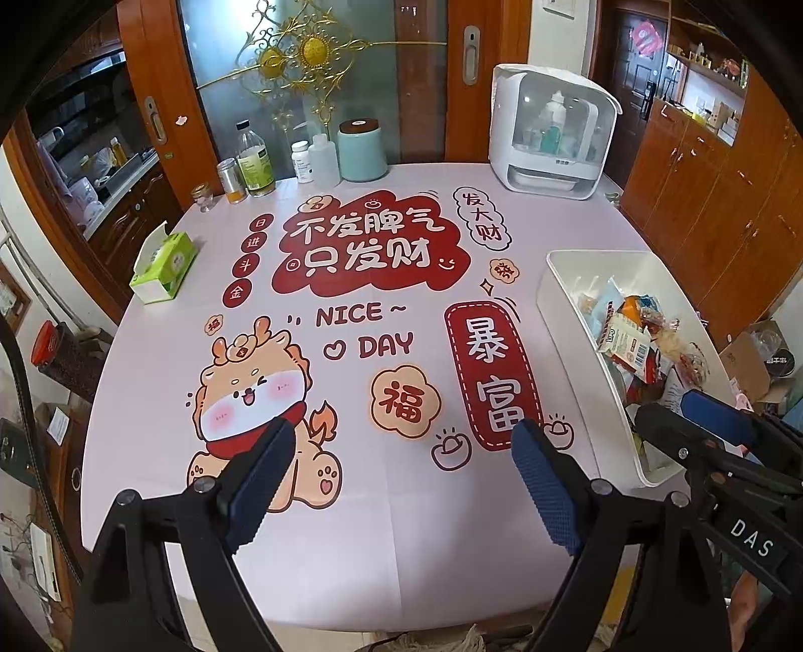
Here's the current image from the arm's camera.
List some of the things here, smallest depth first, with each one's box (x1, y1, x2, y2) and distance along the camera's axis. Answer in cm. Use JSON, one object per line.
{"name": "snack packet", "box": [636, 344, 662, 385], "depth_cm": 25.0}
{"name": "snack packet", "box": [598, 313, 650, 376], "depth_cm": 26.6}
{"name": "snack packet", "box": [618, 295, 643, 329], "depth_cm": 30.8}
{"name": "snack packet", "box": [638, 306, 680, 335], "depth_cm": 31.8}
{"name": "snack packet", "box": [586, 278, 624, 342], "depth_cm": 34.6}
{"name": "snack packet", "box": [637, 295, 661, 312], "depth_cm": 36.7}
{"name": "white plastic bin", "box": [537, 250, 735, 491], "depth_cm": 39.4}
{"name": "snack packet", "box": [577, 293, 598, 316], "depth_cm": 40.8}
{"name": "green tissue pack", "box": [129, 222, 198, 304], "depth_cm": 42.6}
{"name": "green labeled bottle", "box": [236, 120, 276, 196], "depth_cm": 55.6}
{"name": "teal canister", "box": [338, 118, 387, 182], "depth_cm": 57.8}
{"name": "glass jar", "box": [191, 182, 214, 213], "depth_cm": 59.8}

